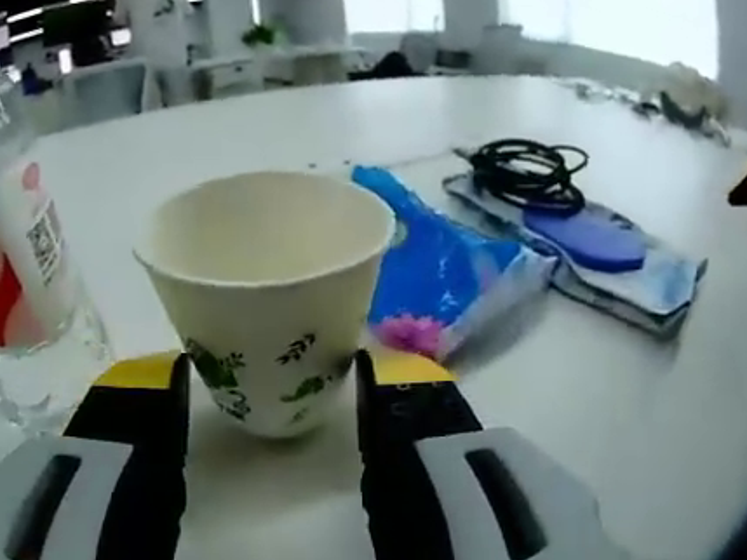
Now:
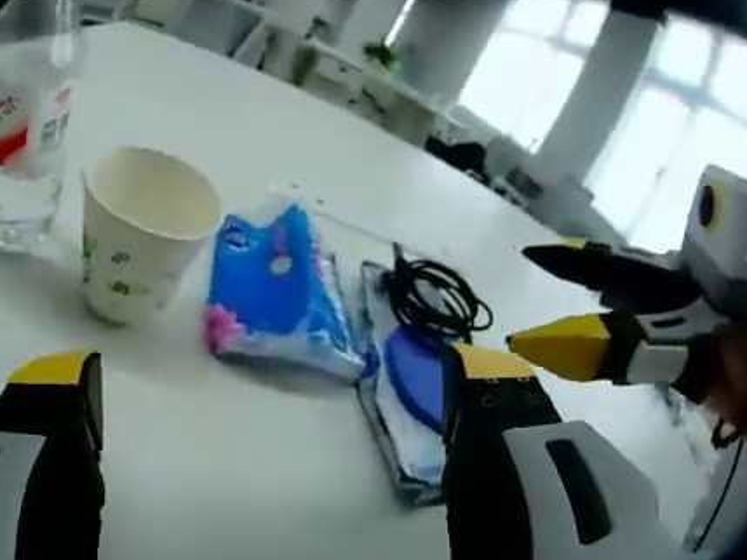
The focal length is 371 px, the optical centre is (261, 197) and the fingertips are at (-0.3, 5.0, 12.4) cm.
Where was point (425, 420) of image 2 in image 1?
[623, 266]
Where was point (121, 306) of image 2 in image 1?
[310, 411]
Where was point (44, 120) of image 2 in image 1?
[25, 229]
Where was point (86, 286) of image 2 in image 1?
[243, 421]
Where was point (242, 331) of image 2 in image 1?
[437, 323]
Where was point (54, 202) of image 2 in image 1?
[107, 348]
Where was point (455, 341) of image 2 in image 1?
[569, 191]
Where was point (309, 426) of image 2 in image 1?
[559, 350]
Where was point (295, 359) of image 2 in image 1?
[507, 306]
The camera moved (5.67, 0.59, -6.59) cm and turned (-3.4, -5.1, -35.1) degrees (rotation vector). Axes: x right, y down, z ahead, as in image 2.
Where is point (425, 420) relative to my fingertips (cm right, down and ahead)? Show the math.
Match in image 1: (623, 266)
Lens distortion: too large to triangulate
Depth: about 19.6 cm
Right of the camera: about 10.9 cm
Down from the camera: about 14.9 cm
Offset = (right, down, depth) - fingertips = (10.9, 14.9, 19.6) - (-0.3, 5.0, 12.4) = (11.2, 9.9, 7.2) cm
Between the fingers? no
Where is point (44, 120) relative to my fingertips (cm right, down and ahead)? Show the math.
Match in image 1: (25, 229)
Lens distortion: too large to triangulate
Depth: about 15.1 cm
Right of the camera: about -10.3 cm
Down from the camera: about -3.6 cm
Offset = (right, down, depth) - fingertips = (-10.3, -3.6, 15.1) - (-0.3, 5.0, 12.4) = (-10.0, -8.6, 2.7) cm
Between the fingers? no
